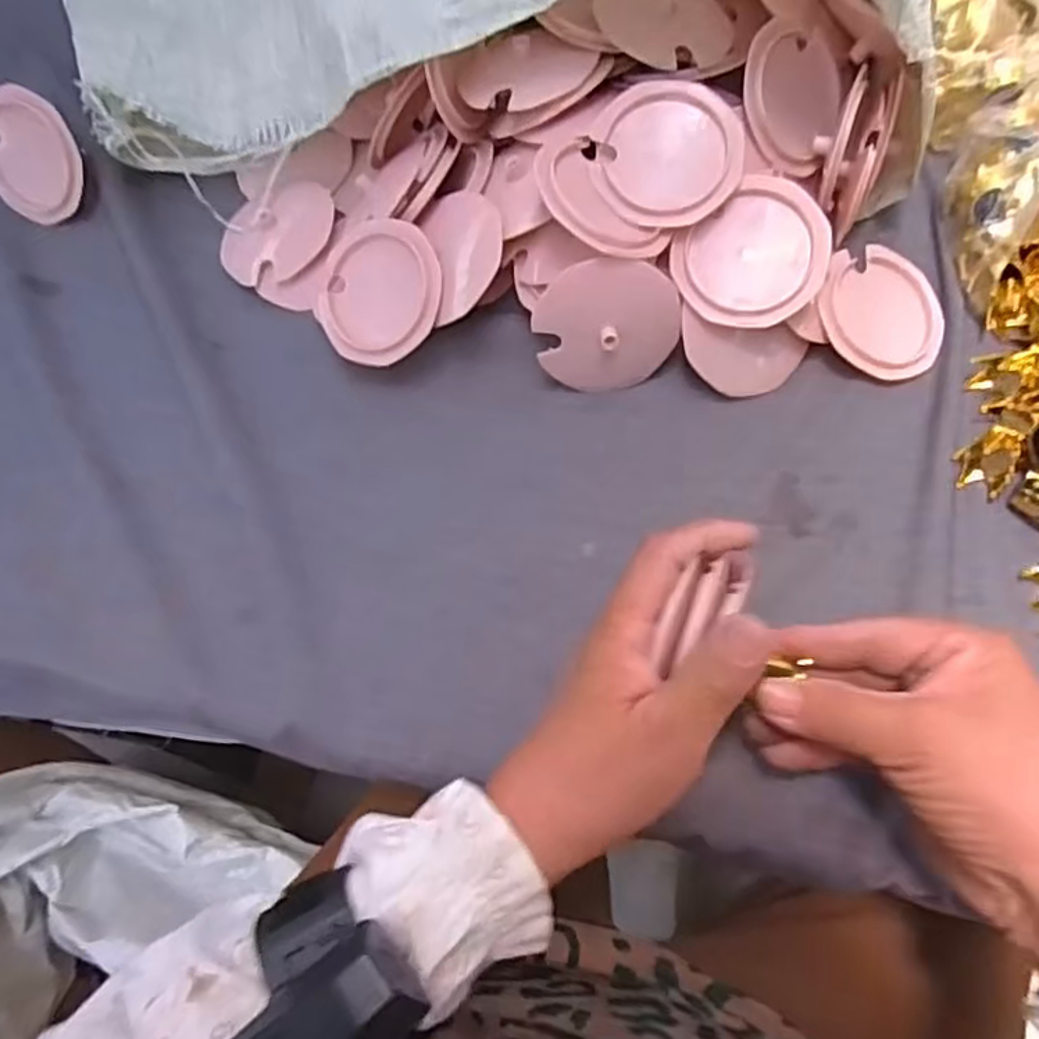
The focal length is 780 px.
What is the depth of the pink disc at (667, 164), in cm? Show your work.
Opposite edges: (588, 136), (745, 136)
Real size: about 8.0 cm
Size in pixels = 745 - 588 = 157 px
Distance from the camera = focal length * real size / size in pixels = 780 * 8.0 / 157 = 39.7 cm
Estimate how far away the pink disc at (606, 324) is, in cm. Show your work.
Opposite edges: (530, 322), (681, 322)
Real size: about 7.8 cm
Size in pixels = 681 - 530 = 151 px
Distance from the camera = focal length * real size / size in pixels = 780 * 7.8 / 151 = 40.3 cm
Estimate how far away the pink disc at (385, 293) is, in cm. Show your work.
Opposite edges: (378, 219), (378, 367)
Real size: about 8.1 cm
Size in pixels = 367 - 219 = 148 px
Distance from the camera = focal length * real size / size in pixels = 780 * 8.1 / 148 = 42.7 cm
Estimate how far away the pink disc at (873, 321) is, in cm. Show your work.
Opposite edges: (881, 245), (881, 381)
Real size: about 7.5 cm
Size in pixels = 381 - 245 = 136 px
Distance from the camera = focal length * real size / size in pixels = 780 * 7.5 / 136 = 43.0 cm
